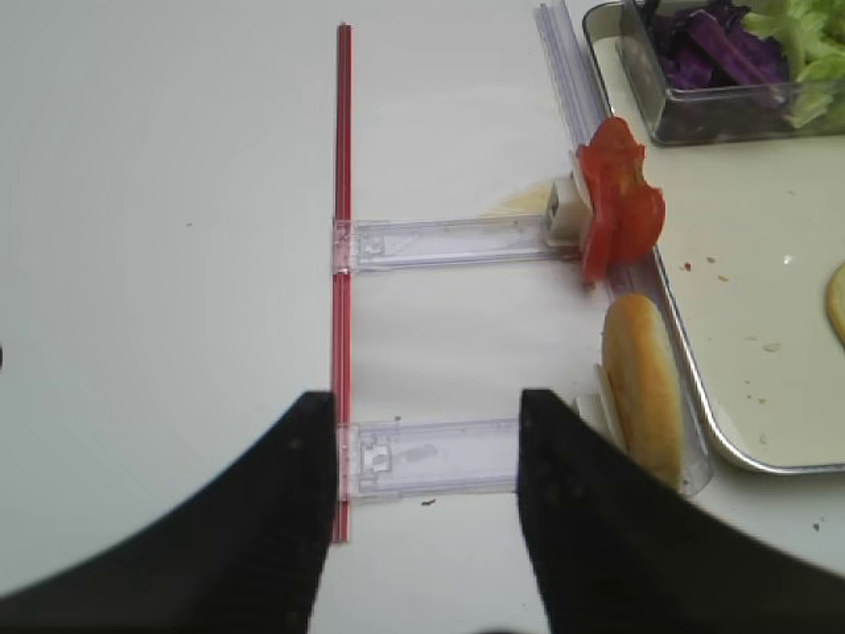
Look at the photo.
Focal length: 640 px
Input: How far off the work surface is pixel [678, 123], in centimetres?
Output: 1.8 centimetres.
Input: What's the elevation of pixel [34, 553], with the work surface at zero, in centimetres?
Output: 0.0 centimetres.
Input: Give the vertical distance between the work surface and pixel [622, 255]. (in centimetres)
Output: 3.1 centimetres.
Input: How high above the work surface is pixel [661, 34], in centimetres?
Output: 2.9 centimetres.
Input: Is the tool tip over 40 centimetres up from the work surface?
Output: No.
